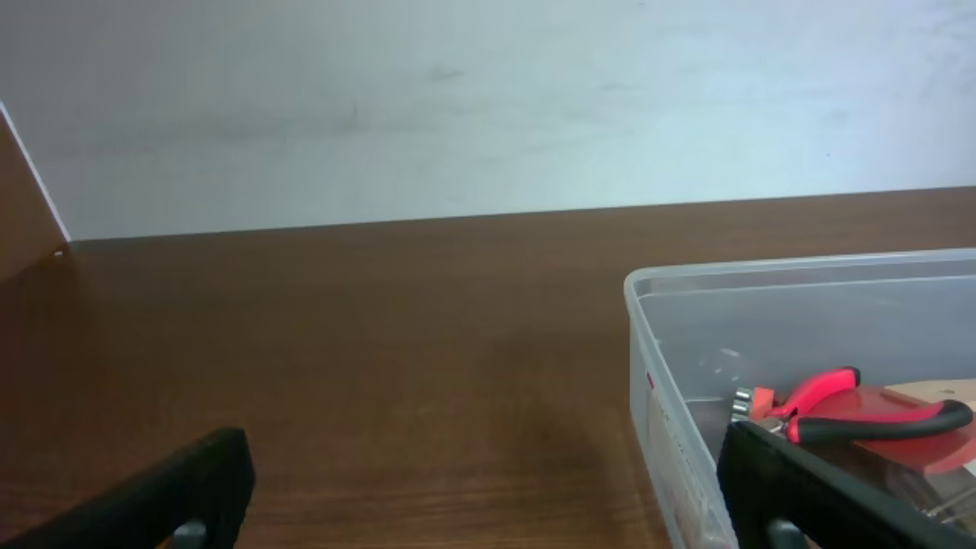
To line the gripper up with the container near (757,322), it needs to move 16cm to the right.
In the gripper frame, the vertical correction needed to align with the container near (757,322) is 8cm down.
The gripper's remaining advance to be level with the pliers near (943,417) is 12cm.
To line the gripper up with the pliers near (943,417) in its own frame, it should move 23cm to the right and 10cm down.
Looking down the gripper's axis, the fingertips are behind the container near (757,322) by 19cm.
